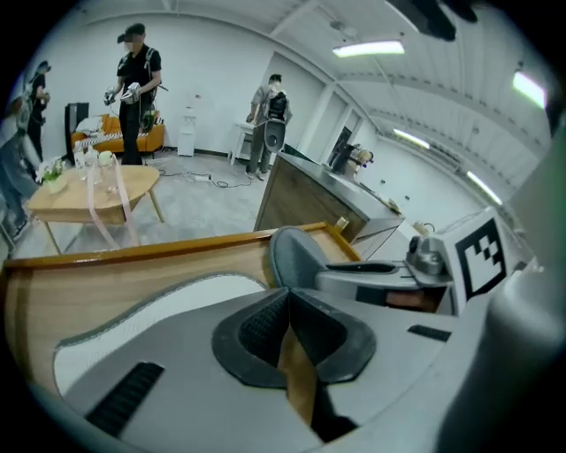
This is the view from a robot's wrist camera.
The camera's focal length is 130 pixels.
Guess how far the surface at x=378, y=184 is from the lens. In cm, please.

I'd say 429.6 centimetres.

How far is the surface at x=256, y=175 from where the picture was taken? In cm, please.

Looks like 227.2 centimetres.

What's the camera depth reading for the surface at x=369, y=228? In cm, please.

The depth is 31.5 centimetres.

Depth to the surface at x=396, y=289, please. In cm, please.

Looks like 8.6 centimetres.

